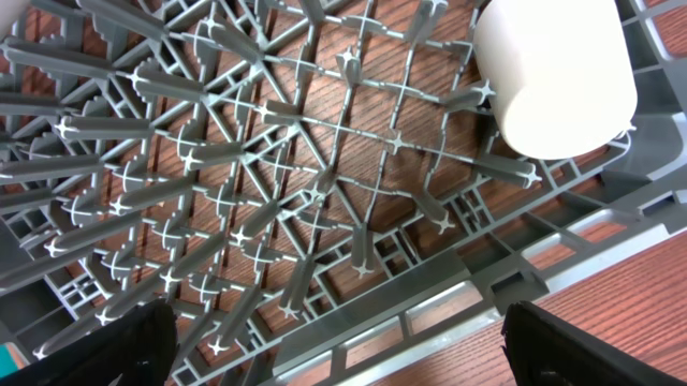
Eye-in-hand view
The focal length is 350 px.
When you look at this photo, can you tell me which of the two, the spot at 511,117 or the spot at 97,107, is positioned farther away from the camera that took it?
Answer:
the spot at 97,107
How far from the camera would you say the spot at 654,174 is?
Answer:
approx. 8.5 in
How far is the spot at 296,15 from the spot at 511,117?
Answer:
approx. 7.0 in
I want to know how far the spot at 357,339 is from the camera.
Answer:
approx. 9.4 in
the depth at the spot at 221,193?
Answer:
approx. 10.3 in
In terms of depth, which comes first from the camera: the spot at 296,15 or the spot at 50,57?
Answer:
the spot at 50,57
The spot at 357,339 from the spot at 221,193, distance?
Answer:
approx. 5.7 in
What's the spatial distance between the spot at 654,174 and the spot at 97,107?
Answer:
approx. 15.4 in
